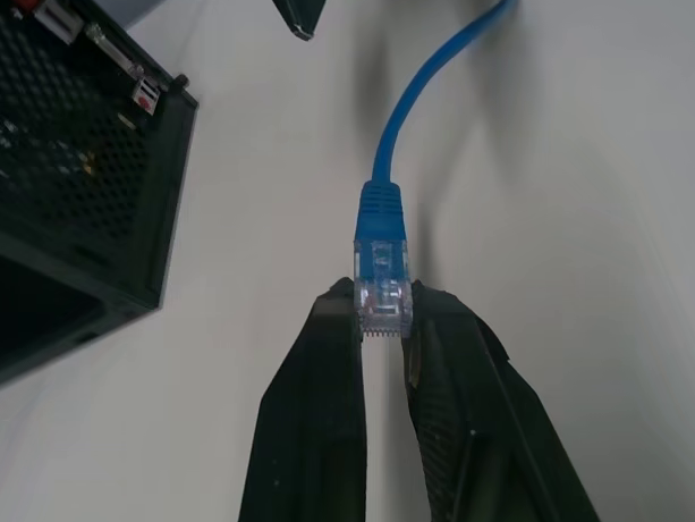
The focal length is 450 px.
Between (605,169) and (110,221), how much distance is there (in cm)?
21.8

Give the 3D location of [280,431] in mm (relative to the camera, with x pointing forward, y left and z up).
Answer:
(61, 9, -23)

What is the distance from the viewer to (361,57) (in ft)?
0.78

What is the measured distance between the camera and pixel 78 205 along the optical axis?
212mm

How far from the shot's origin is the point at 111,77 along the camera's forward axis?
266 millimetres

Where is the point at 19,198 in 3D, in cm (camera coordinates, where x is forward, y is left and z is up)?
(18.9, 14.1, 2.7)

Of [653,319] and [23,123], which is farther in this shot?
[23,123]

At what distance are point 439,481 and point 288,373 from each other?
29mm

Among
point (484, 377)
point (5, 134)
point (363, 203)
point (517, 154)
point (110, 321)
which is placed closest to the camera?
point (484, 377)

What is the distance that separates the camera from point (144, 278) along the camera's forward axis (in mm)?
230

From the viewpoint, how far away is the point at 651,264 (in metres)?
0.12

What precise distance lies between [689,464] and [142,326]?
234mm

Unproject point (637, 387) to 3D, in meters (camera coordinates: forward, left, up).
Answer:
(0.107, -0.070, -0.031)

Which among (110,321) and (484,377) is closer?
(484,377)

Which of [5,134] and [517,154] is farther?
[5,134]

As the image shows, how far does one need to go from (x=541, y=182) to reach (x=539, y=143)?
0.055 feet

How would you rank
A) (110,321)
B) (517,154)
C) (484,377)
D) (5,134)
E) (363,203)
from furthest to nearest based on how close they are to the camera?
(110,321) > (5,134) > (517,154) > (363,203) > (484,377)

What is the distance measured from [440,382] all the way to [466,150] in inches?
4.87

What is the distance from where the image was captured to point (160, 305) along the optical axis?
0.24 meters

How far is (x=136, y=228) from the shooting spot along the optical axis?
0.24 meters

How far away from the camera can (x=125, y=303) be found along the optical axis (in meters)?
0.22

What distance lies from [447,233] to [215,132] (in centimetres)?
20.4

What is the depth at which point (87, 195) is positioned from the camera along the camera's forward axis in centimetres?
21.9
